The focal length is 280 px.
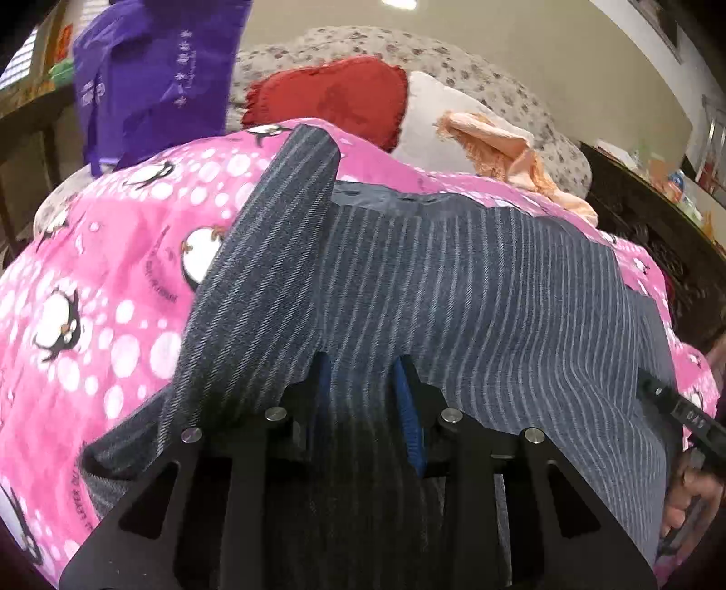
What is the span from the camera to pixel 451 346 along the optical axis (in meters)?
0.130

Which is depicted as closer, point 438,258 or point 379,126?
point 438,258

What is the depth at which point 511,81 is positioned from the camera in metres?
0.585

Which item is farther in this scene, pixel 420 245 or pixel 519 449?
pixel 420 245

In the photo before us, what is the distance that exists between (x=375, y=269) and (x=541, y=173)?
656mm

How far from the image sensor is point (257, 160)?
0.580 ft

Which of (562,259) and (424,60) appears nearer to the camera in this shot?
(562,259)

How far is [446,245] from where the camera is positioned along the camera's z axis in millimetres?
138

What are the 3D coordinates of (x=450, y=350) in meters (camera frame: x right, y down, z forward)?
(0.045, 0.026, 0.130)

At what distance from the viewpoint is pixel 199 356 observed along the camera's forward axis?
0.265ft

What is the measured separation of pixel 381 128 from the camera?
0.584 metres

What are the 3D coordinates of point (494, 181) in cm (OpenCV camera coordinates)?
(21.4, -18.4, 38.1)

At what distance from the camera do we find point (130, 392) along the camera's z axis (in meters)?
0.091

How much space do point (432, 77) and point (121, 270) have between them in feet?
2.580

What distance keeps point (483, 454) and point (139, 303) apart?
0.545 ft

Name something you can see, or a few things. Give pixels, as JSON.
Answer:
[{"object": "pink penguin-print fleece blanket", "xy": [114, 254]}]

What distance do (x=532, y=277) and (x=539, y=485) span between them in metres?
0.126

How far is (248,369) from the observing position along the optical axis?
95mm
